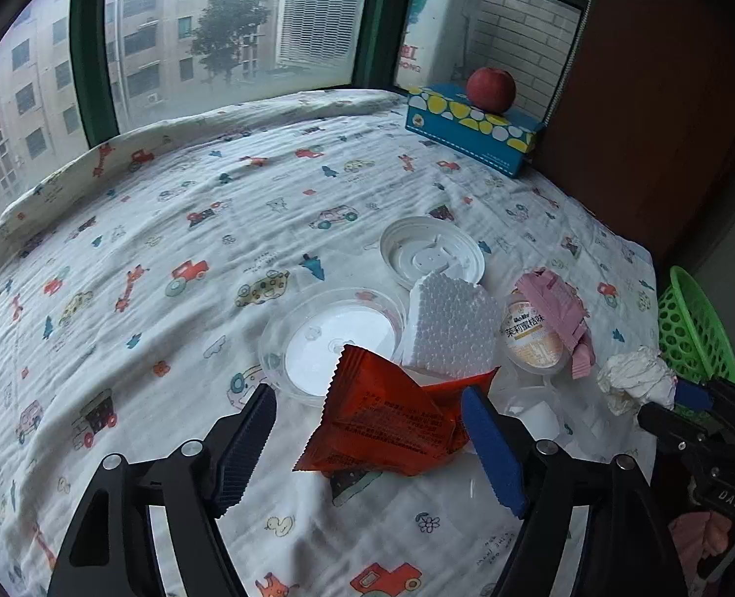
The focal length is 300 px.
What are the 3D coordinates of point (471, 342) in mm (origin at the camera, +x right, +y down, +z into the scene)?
(64, 27, 177)

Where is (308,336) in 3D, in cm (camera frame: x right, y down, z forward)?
(-4.2, 2.7, 21.3)

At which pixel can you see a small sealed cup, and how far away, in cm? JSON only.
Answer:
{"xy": [532, 337], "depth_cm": 20.3}

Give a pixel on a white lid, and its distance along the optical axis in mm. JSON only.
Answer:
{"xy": [431, 258], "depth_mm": 271}

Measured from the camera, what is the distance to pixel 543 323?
0.205m

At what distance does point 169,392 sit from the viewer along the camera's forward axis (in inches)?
6.68

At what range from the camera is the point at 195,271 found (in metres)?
0.235

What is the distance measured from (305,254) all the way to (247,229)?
0.070 meters

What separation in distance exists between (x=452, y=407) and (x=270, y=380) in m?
0.117

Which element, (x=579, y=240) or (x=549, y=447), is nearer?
(x=549, y=447)

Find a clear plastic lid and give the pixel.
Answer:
(333, 342)

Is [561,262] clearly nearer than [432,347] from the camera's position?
No

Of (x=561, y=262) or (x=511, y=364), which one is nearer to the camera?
(x=511, y=364)

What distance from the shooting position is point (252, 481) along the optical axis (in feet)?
0.480

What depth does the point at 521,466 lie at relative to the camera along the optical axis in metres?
0.064

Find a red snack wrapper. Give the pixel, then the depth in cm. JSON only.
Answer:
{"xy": [392, 423], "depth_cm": 13.1}

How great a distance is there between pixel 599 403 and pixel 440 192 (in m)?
0.296

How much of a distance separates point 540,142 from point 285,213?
44.2cm

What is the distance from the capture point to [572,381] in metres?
0.212

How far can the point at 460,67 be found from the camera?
790 millimetres

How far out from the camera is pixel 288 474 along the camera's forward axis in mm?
153
